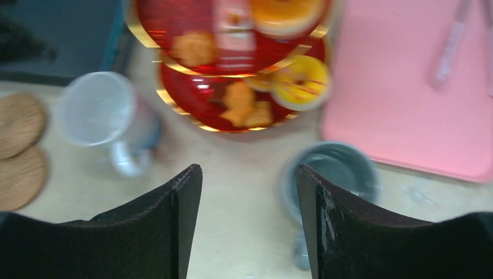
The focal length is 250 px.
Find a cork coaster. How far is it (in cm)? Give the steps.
Position in the image: (22, 168)
Edges: (23, 151), (23, 206)
Apparent size = 206 - 151 = 55 px
Physical size: about 7.8 cm
Distance = focal length * physical size / apparent size = 250 * 7.8 / 55 = 35.5 cm
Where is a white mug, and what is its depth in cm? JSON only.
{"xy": [107, 118], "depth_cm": 31.6}
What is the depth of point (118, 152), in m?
0.274
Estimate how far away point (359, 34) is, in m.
0.364
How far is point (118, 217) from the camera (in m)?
0.071
